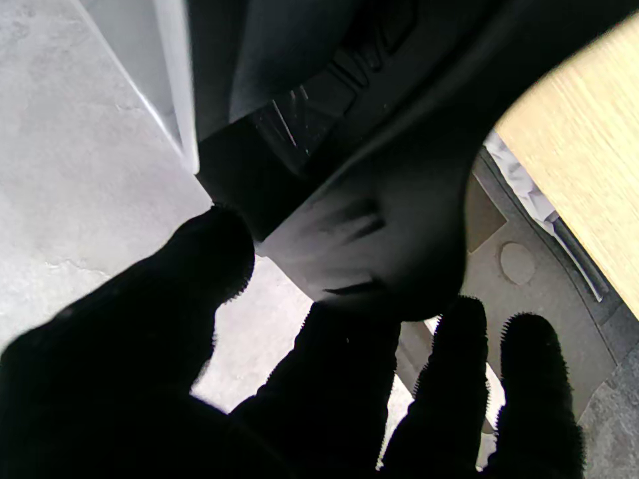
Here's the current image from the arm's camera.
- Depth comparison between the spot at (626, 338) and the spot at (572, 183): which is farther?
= spot at (626, 338)
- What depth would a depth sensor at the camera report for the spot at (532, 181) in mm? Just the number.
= 307
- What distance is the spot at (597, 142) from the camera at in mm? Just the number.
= 248
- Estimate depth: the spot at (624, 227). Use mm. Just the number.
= 272
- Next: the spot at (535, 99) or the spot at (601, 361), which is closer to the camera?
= spot at (535, 99)
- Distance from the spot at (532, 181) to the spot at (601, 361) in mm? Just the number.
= 170
